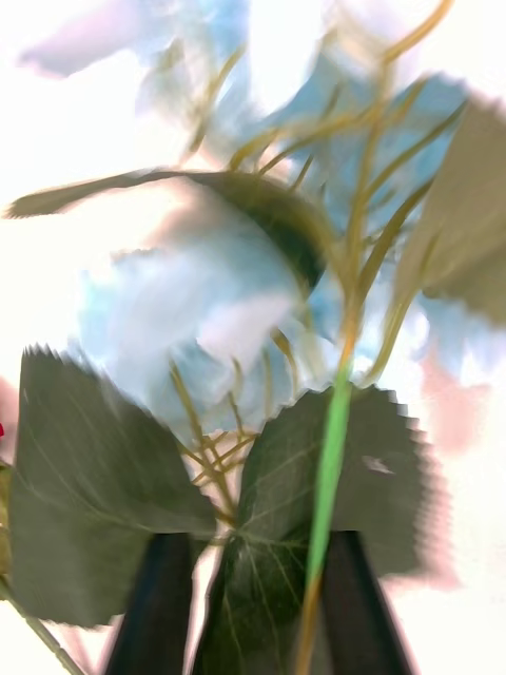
How much distance separates the camera from the point at x=71, y=23?

Its depth is about 0.177 m.

Based on this photo, what's the distance between the point at x=110, y=23 and the point at x=32, y=271?

Approximately 0.116 m.

Check whether the point at x=21, y=323 lies at a greater depth than the point at x=110, y=23. Return a boolean.

True

Nearer to camera: the point at x=32, y=271, or the point at x=100, y=21?

I'd say the point at x=100, y=21.

I want to know how far the point at x=474, y=558 is from the camera.

The depth is 0.160 m.

So is the point at x=414, y=618 further from the camera than 0.13 m, would you say? Return a boolean.

True

how far the point at x=100, y=21 from the point at x=21, y=323

I get 0.146 m.

